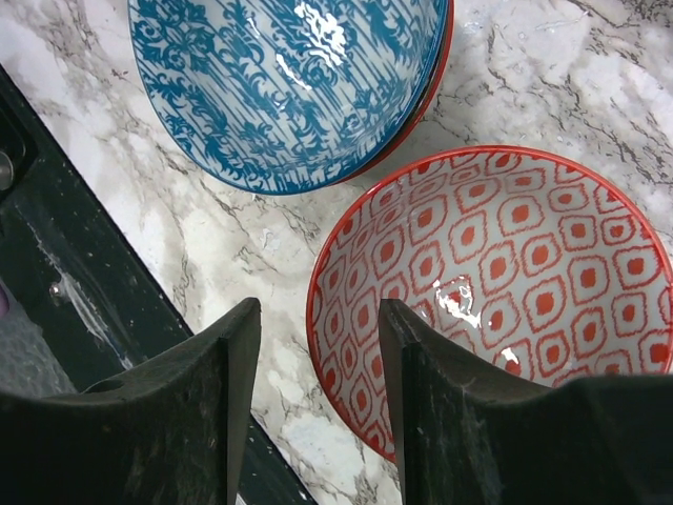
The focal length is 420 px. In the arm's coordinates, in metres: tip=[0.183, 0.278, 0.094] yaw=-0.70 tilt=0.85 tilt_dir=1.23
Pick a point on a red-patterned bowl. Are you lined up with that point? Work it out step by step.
Red-patterned bowl: pixel (519, 253)
Going straight down, the gripper lands at: (319, 305)
Error right in the picture ≈ 0.068 m
Error up in the picture ≈ 0.018 m
Picture right, in the arm's axes = (cos(yaw), sin(yaw)) = (cos(-0.70), sin(-0.70)) = (0.765, -0.644)
Picture up, in the arm's axes = (-sin(yaw), cos(yaw)) = (0.644, 0.765)
Move = error right × picture right + error up × picture up = 0.068 × (0.765, -0.644) + 0.018 × (0.644, 0.765) = (0.064, -0.030) m
Goal = tip + move = (0.183, 0.278) + (0.064, -0.030) = (0.247, 0.248) m
Distance to move = √(0.064² + (-0.030)²) = 0.071 m
Lined up (within 0.02 m)? 0.071 ≥ 0.02, so no
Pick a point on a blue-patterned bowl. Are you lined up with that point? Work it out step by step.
Blue-patterned bowl: pixel (281, 95)
Going straight down, the gripper lands at: (319, 305)
Error right in the picture ≈ -0.032 m
Error up in the picture ≈ 0.085 m
Picture right, in the arm's axes = (cos(yaw), sin(yaw)) = (cos(-0.70), sin(-0.70)) = (0.765, -0.644)
Picture up, in the arm's axes = (-sin(yaw), cos(yaw)) = (0.644, 0.765)
Move = error right × picture right + error up × picture up = -0.032 × (0.765, -0.644) + 0.085 × (0.644, 0.765) = (0.030, 0.086) m
Goal = tip + move = (0.183, 0.278) + (0.030, 0.086) = (0.213, 0.364) m
Distance to move = √(0.030² + 0.086²) = 0.091 m
Lined up (within 0.02 m)? 0.091 ≥ 0.02, so no
